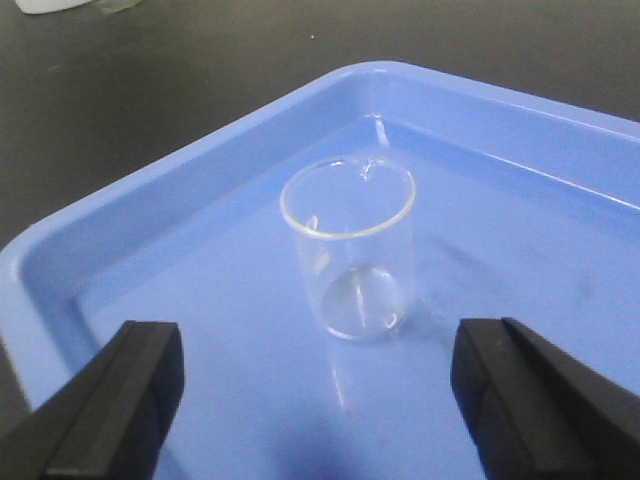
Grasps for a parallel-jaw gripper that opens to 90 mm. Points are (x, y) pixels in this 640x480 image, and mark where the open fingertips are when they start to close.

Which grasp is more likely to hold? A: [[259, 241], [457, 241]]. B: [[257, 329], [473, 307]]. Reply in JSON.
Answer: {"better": "A", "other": "misses"}

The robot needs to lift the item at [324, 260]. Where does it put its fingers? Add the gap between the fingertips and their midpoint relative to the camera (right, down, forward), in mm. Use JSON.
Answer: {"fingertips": [[266, 247], [443, 231]], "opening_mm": 73, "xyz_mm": [14, 6, 202]}

